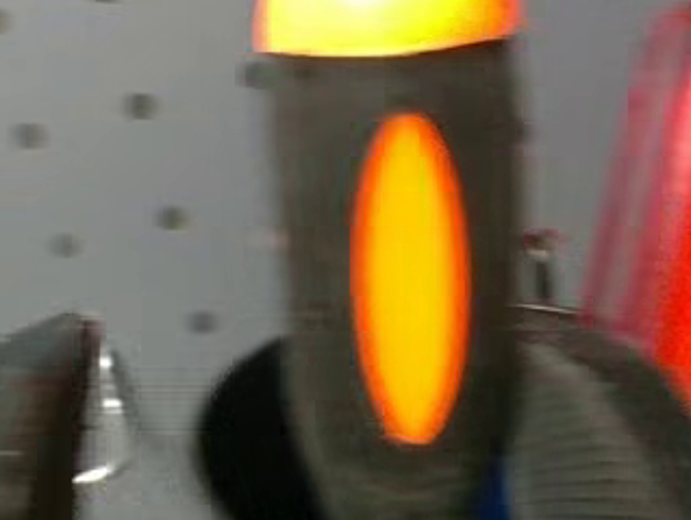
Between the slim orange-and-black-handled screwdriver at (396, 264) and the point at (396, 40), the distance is 22 mm.
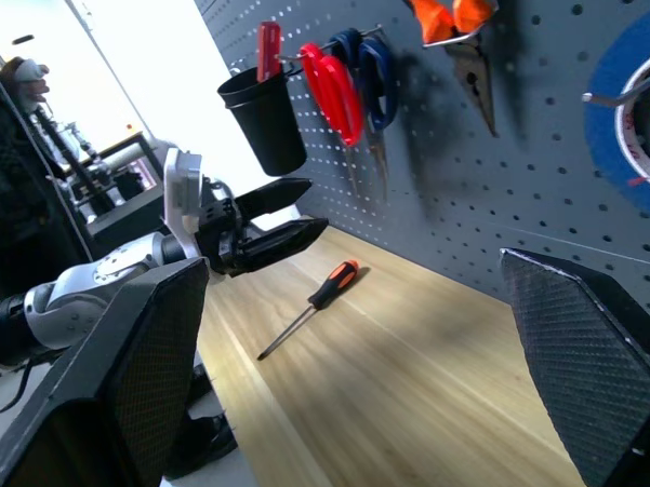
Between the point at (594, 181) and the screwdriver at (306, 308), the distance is 388 mm.
